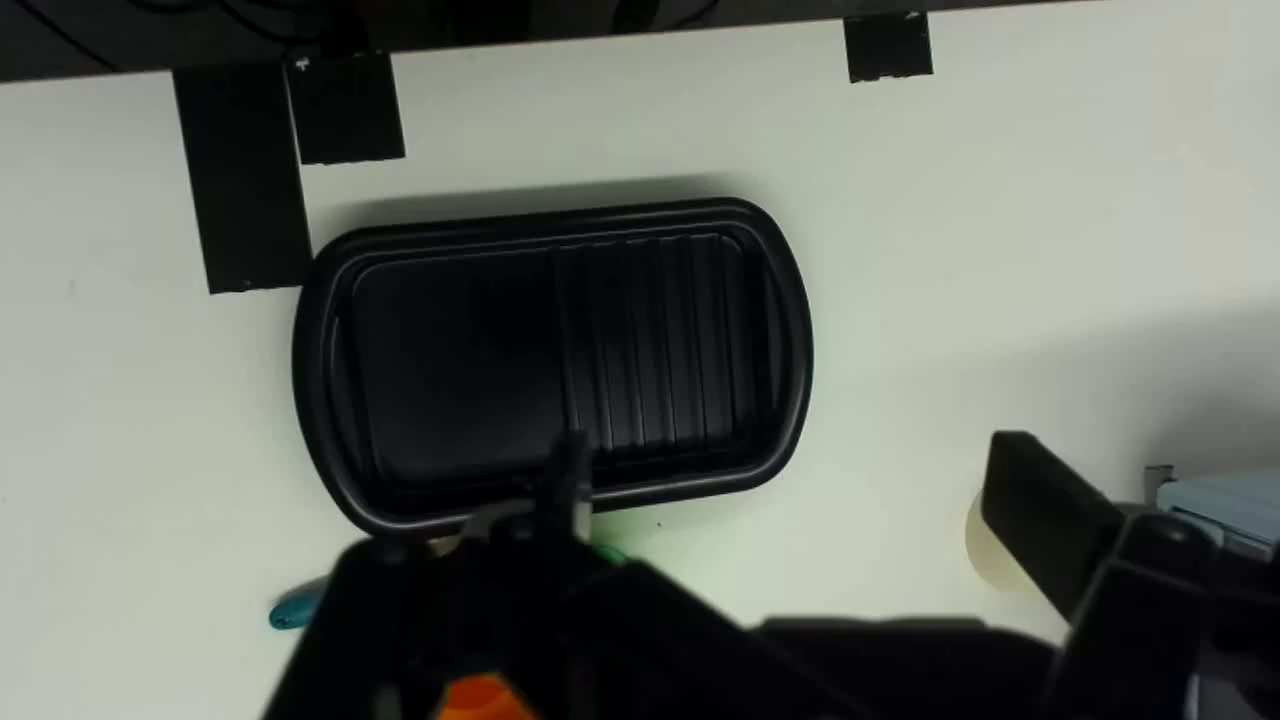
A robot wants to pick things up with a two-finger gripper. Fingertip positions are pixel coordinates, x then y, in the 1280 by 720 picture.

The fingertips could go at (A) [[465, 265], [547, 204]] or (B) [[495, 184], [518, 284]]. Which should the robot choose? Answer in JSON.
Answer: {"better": "B", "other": "slips"}

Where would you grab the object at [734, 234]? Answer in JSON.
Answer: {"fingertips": [[546, 192], [555, 268]]}

